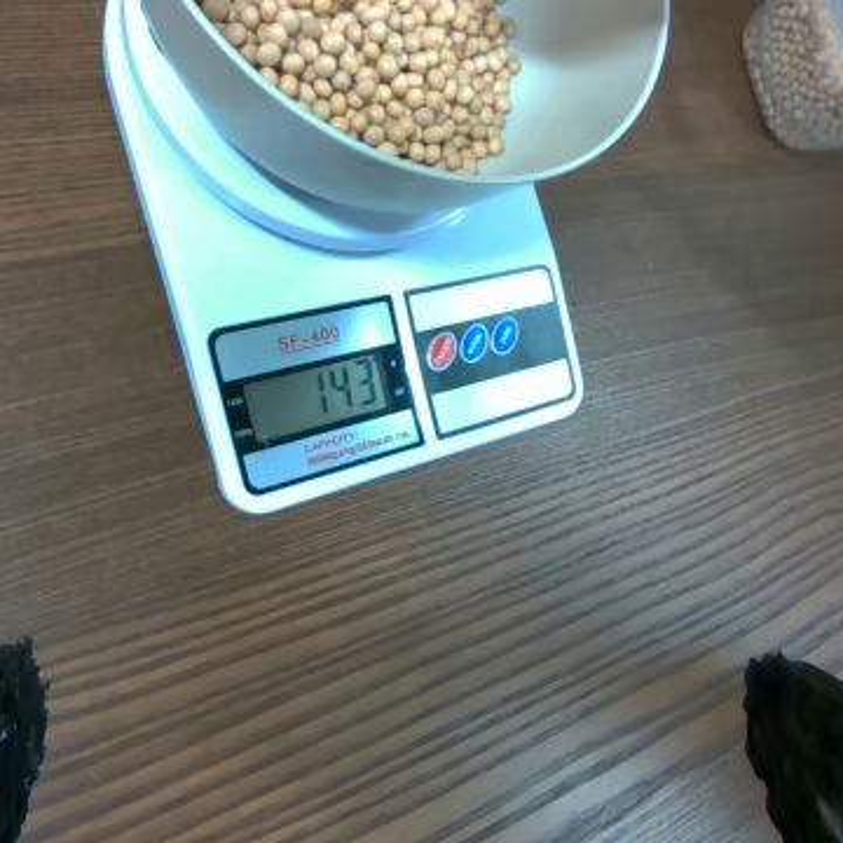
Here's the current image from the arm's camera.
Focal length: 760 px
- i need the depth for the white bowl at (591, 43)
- approximately 0.259 m
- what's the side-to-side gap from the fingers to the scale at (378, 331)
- left by 0.013 m
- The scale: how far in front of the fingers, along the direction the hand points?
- approximately 0.186 m
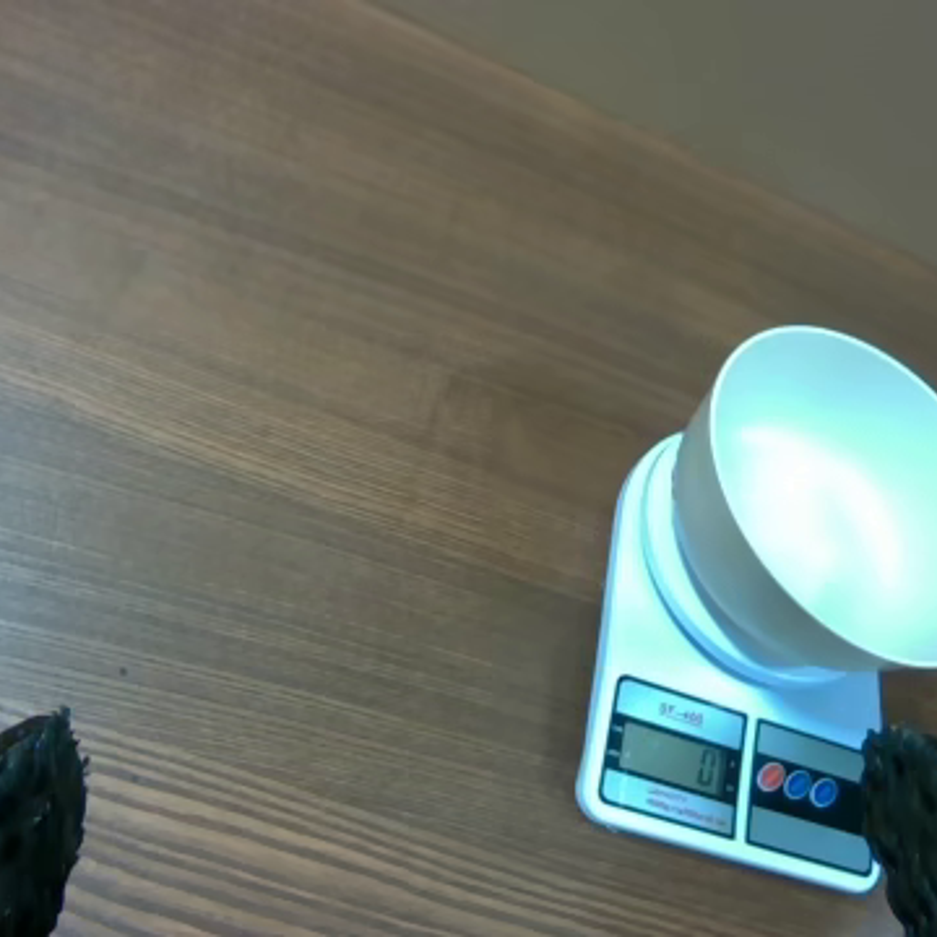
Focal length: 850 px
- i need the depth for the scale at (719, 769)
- approximately 0.374 m
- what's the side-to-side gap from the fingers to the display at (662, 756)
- right by 0.073 m
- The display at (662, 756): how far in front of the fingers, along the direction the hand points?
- approximately 0.205 m
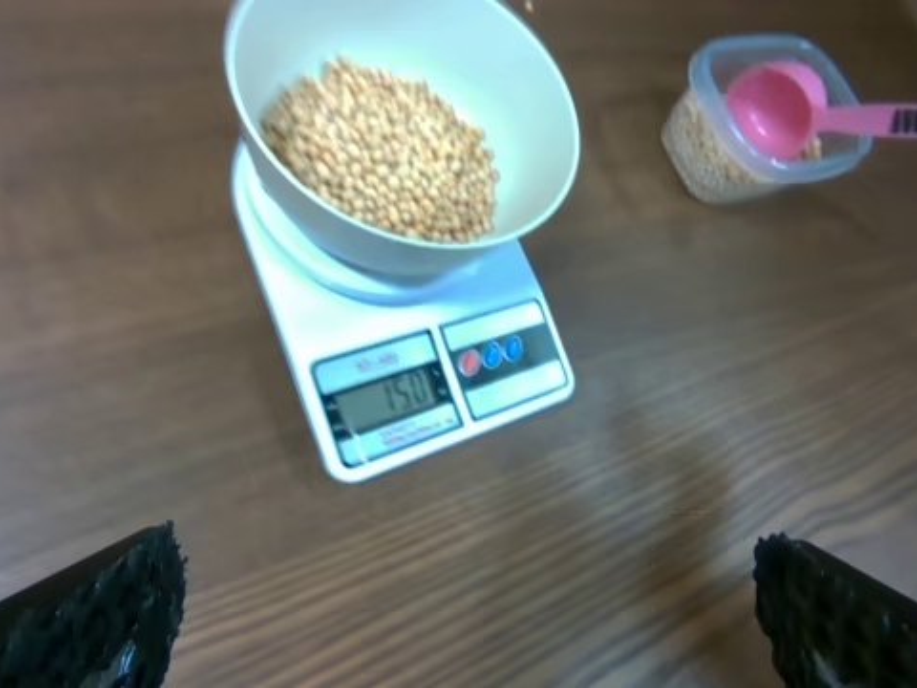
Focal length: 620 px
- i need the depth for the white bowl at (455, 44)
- approximately 0.344 m
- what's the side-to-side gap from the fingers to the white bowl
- left by 0.017 m
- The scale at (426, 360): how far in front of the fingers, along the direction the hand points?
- approximately 0.222 m
